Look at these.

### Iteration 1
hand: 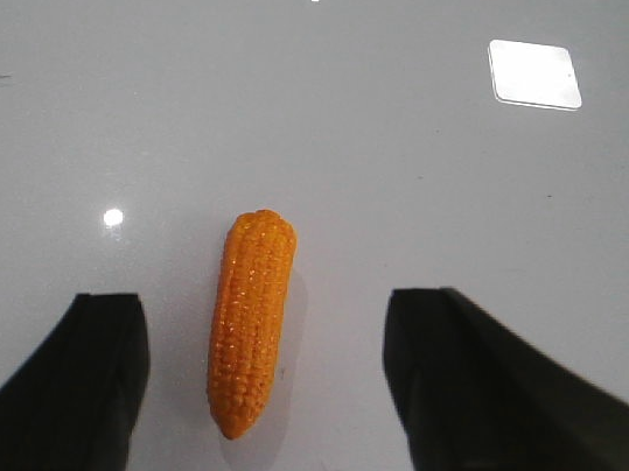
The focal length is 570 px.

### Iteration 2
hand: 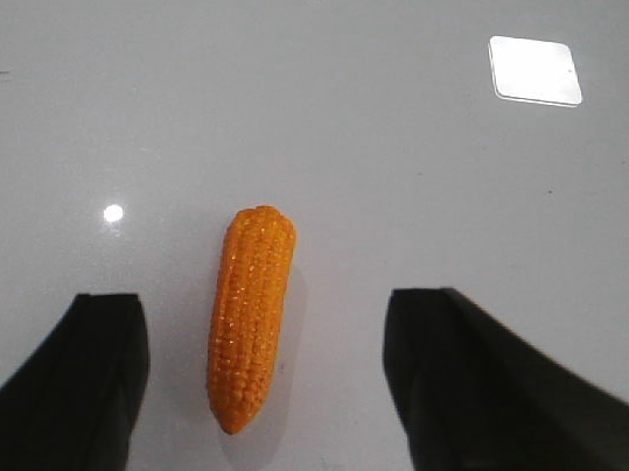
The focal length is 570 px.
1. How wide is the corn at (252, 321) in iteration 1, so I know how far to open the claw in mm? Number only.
42
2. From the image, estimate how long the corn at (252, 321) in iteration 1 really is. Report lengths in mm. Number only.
138
